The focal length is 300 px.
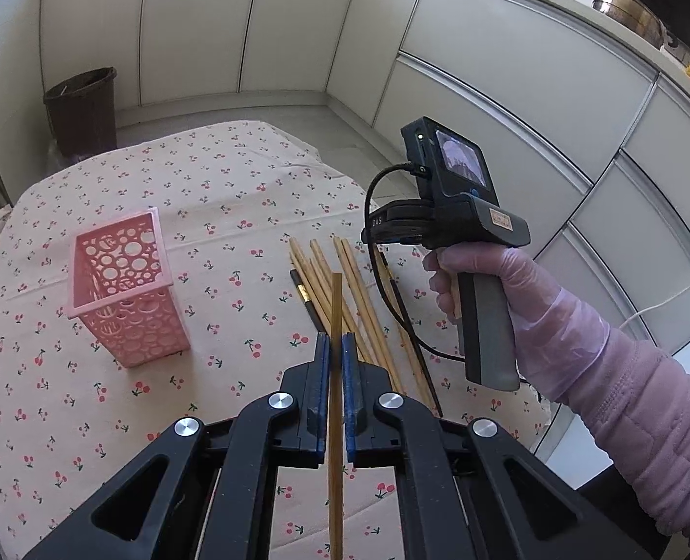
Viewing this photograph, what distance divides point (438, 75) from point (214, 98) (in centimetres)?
84.0

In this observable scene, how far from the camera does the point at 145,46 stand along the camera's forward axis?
60.9 centimetres

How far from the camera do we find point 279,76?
1010mm

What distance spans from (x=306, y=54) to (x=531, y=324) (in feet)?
4.162

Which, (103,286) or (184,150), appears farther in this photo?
(184,150)

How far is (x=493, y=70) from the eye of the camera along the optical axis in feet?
1.808

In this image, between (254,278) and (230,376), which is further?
(254,278)

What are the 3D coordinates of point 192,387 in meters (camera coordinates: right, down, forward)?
(-0.125, 0.090, 0.214)

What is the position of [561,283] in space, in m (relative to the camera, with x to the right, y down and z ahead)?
(0.525, 0.015, 0.590)

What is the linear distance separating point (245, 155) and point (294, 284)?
239 mm

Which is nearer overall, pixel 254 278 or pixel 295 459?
pixel 295 459

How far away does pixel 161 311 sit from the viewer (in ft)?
0.577

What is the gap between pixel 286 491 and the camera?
0.608ft

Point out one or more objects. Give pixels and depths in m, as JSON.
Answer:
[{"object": "cherry-print cloth", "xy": [221, 183], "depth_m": 0.357}]

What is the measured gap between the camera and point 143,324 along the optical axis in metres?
0.174

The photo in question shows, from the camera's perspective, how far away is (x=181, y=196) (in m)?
0.325

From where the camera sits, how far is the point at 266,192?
36.6 centimetres

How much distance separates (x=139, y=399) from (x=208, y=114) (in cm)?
115.6
